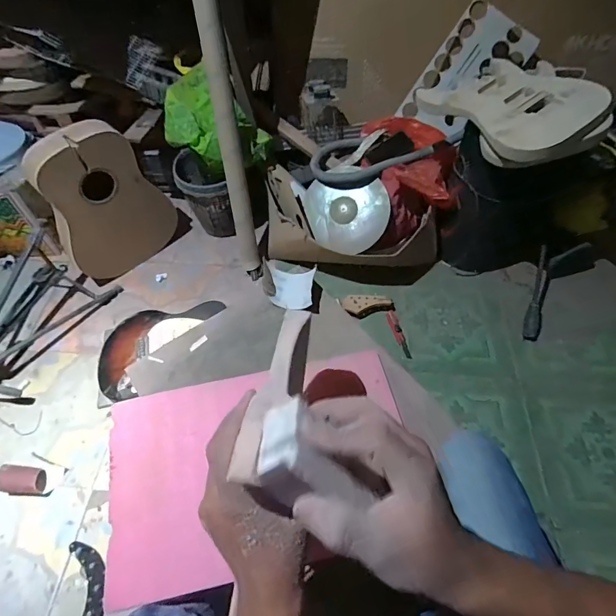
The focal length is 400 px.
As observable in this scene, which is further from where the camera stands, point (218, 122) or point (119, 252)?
point (119, 252)

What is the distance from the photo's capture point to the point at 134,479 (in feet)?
2.351

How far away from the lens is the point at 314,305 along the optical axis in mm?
880

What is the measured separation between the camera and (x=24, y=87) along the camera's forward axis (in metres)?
1.369

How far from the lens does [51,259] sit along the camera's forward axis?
4.446ft

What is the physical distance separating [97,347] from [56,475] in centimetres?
38.7

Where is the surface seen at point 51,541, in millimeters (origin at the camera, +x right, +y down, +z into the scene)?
(-651, 592, 1016)

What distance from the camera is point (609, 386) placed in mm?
1179

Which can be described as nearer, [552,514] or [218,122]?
[552,514]

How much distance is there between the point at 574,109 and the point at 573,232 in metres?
0.489

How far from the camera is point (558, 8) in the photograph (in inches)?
52.20

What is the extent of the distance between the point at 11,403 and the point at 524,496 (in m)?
1.355

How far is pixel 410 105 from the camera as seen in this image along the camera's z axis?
1423 millimetres

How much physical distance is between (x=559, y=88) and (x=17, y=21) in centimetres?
156.7

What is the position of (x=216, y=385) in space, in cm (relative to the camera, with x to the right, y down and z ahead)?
(-18.5, 15.7, 81.2)

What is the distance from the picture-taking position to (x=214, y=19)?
102.8cm

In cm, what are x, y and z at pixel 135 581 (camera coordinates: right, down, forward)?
(-27.7, 44.0, 64.4)

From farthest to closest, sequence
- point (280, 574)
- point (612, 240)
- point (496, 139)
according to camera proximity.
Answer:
point (612, 240)
point (496, 139)
point (280, 574)

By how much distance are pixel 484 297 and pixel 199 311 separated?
957 mm

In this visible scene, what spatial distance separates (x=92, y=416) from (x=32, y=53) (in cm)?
118.2

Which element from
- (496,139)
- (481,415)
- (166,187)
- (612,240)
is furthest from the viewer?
(166,187)

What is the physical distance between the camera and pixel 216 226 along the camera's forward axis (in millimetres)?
1487

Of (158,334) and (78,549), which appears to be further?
(158,334)
